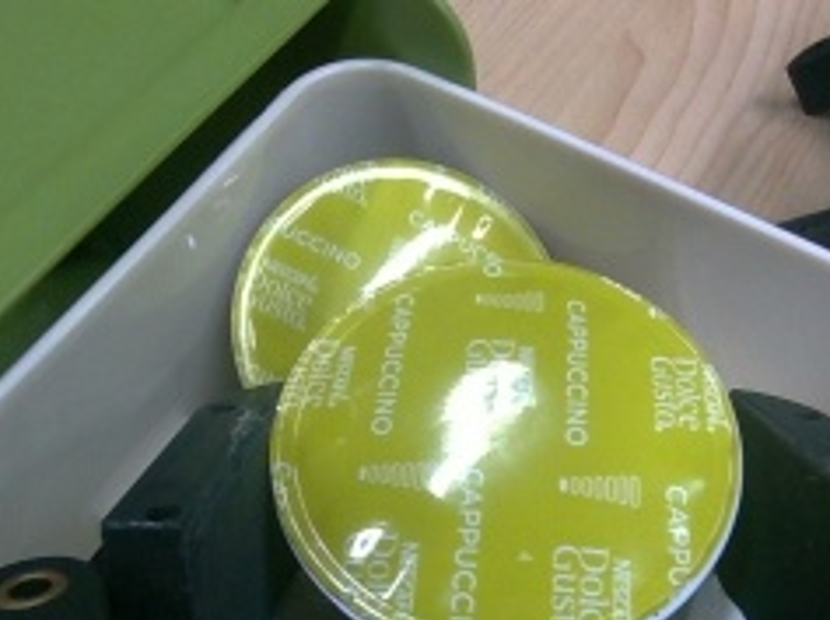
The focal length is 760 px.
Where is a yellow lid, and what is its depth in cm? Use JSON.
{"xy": [502, 450], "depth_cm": 7.5}
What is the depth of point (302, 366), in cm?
8.4
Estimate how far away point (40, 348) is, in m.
0.090
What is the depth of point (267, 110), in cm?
10.9
